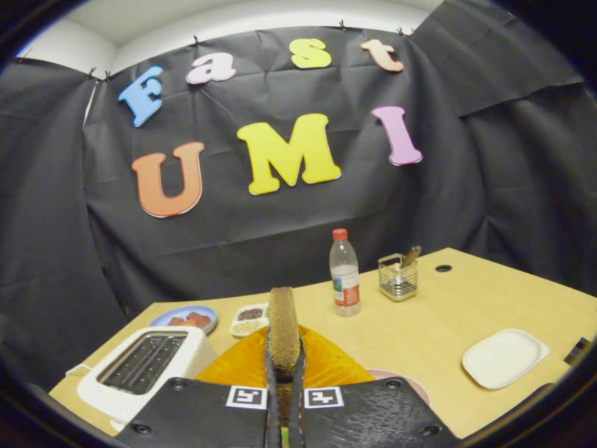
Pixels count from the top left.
Q: distance camera pixel [112, 189]
Measure in cm. Roughly is fine. Tell me briefly.
A: Roughly 71 cm.
Q: Does the camera see pixel [284, 155] at a greater distance than pixel [262, 295]?
A: Yes
Q: At what distance from the camera does pixel [313, 124] appear in cm? Roughly is fine. Tell me briefly.
A: Pixel [313, 124] sits about 86 cm away.
Q: With pixel [422, 316] as zero, what's the depth of pixel [288, 202] in cm? Roughly is fine. Tell me briefly.
A: Pixel [288, 202] sits 46 cm further back.
Q: Estimate how far from the lens pixel [251, 282] is. Measure in cm. Roughly is fine. Tell me briefly.
A: About 85 cm from the camera.
